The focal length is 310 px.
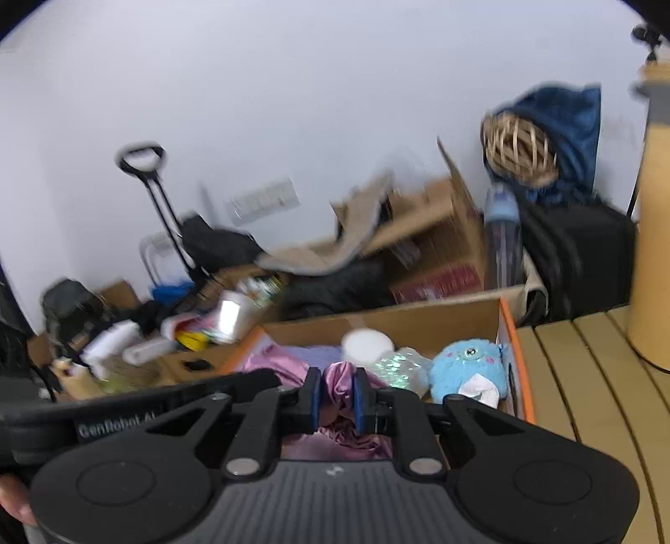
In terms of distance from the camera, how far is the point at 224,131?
861 mm

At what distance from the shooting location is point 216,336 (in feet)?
1.501

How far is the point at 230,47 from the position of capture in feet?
2.298

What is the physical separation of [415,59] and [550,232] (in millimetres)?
639

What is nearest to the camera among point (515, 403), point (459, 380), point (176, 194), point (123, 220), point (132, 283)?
point (515, 403)

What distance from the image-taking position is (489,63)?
23.39 inches

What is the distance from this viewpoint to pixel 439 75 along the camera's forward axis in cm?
65.4

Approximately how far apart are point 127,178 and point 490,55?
54.00 inches

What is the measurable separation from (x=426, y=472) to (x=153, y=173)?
971mm

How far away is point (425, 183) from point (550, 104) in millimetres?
430

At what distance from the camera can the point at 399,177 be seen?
818 millimetres

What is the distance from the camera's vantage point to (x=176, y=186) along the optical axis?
3.250ft

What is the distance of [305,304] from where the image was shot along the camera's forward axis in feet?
1.660

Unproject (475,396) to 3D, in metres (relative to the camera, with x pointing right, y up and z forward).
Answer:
(0.128, -0.086, 0.258)

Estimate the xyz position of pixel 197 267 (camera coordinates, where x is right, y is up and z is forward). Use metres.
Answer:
(-0.412, 0.105, 0.860)

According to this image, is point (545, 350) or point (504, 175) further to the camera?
point (504, 175)

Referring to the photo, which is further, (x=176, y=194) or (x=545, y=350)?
(x=176, y=194)

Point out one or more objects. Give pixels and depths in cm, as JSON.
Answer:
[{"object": "blue furry plush", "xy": [465, 366], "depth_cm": 29.3}, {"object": "slatted wooden table", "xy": [586, 377], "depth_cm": 24.8}, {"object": "glittery ball", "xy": [396, 364], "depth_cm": 30.0}, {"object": "rattan ball", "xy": [517, 147], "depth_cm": 57.9}]
